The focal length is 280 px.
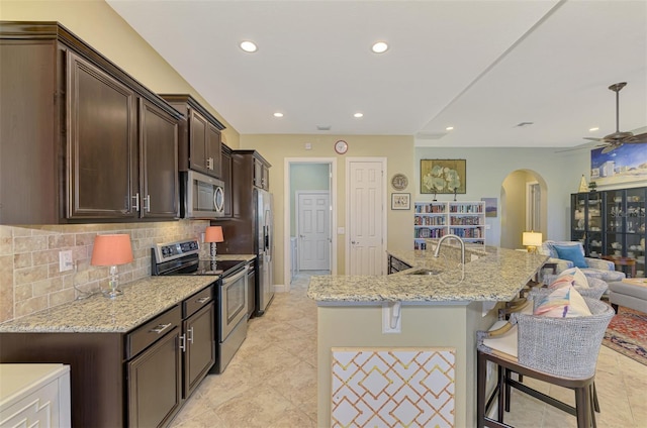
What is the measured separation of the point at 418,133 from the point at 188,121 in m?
4.39

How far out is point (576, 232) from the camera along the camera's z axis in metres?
6.23

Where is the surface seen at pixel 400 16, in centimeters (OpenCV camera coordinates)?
(56, -144, 204)

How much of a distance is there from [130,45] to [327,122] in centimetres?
272

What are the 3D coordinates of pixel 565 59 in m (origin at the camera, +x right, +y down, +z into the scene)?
(2.36, -1.51, 2.74)

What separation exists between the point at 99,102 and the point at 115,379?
1435 mm

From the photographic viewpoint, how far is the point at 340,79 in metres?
2.99

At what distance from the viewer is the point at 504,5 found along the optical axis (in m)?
1.94

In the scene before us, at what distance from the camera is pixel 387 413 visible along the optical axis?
143cm

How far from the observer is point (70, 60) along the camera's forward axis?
1.34 metres

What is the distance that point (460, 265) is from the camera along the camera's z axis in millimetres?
2207

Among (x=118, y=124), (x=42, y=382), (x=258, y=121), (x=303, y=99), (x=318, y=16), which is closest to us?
(x=42, y=382)

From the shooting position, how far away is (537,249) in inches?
195

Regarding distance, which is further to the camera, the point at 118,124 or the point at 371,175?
the point at 371,175

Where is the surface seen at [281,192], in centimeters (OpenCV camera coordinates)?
(-76, -39, 508)

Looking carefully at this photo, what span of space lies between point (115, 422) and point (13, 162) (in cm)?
132

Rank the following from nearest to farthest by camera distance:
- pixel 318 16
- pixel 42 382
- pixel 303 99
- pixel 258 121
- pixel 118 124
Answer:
pixel 42 382 < pixel 118 124 < pixel 318 16 < pixel 303 99 < pixel 258 121

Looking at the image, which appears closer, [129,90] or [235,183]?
[129,90]

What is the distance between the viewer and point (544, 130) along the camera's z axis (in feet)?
17.3

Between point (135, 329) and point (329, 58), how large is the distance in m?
2.54

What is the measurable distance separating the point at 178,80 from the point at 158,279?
2.02 metres

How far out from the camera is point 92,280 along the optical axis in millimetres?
1824
